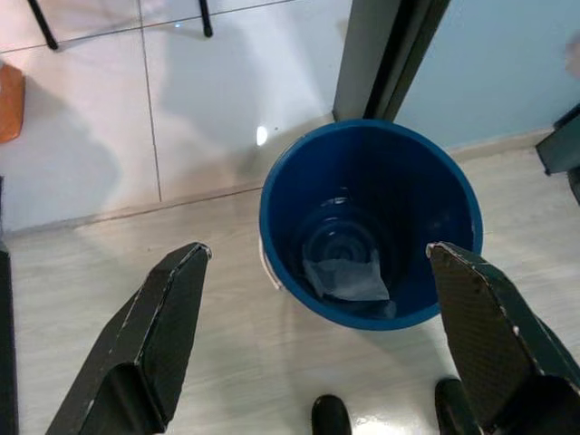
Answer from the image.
Of point 382,288 and point 219,196, is the latter farther from the camera? (Y/N)
Y
Can you tell how far point 526,322 is from the camera in cm?
~7.0 cm
What is the depth value of point 52,280 in cm?
~77.6 cm
Distance from camera to point 61,355: does it exceed 140 cm? (Y/N)
N
I'd like to know the distance between point 52,280 and point 219,196. (in cm)
~39.6 cm
Estimate the camera's range to point 516,158. (in cm)
~87.0 cm
How far away from the viewer does point 553,284 sit in cm?
~78.8 cm
